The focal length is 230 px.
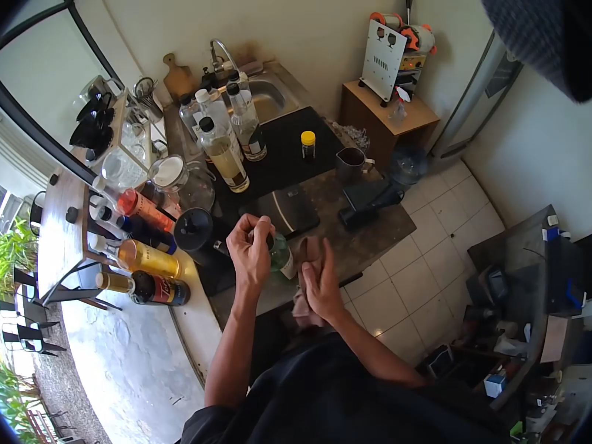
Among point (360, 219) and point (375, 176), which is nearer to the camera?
point (360, 219)

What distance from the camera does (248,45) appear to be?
0.798 m

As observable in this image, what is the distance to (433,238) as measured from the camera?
1365mm

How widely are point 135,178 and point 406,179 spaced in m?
1.471

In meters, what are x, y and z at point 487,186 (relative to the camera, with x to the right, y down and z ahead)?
(1.563, -0.297, 1.349)

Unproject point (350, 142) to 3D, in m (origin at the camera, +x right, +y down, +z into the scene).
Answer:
(0.180, -0.262, 0.706)

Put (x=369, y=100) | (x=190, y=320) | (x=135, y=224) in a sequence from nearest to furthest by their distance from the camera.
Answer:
(x=135, y=224) < (x=190, y=320) < (x=369, y=100)

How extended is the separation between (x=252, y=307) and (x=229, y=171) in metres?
0.371

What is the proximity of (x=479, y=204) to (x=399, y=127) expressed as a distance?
3.526 feet

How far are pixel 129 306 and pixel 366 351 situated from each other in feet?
5.931

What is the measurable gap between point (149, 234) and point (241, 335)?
1.178ft

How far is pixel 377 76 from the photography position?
991 mm

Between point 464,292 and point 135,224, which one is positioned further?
point 464,292

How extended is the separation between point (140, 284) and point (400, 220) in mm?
666

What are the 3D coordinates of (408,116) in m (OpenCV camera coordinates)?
(0.617, -0.580, 1.041)

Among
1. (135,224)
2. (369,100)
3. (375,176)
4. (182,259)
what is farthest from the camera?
(369,100)

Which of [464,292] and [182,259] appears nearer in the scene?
[182,259]

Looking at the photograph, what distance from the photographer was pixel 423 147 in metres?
1.138

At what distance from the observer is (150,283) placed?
0.393 meters

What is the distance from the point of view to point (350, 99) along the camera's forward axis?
124.9 centimetres

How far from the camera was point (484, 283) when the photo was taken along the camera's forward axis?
101.4cm

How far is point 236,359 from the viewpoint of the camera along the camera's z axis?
30.4 centimetres

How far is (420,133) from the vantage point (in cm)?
109.2
